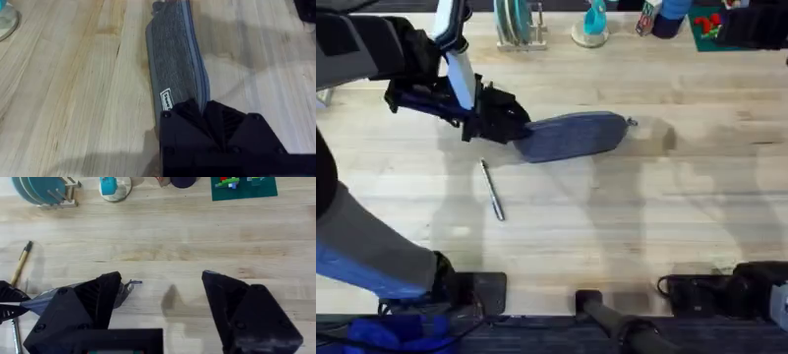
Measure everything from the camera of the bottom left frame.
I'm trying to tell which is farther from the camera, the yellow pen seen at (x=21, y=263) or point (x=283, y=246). yellow pen seen at (x=21, y=263)
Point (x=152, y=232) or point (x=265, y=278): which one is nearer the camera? point (x=265, y=278)
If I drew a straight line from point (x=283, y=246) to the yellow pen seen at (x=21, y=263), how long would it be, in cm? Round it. 70
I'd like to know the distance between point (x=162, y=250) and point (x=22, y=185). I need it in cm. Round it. 39
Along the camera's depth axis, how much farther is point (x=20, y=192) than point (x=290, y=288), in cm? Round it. 6
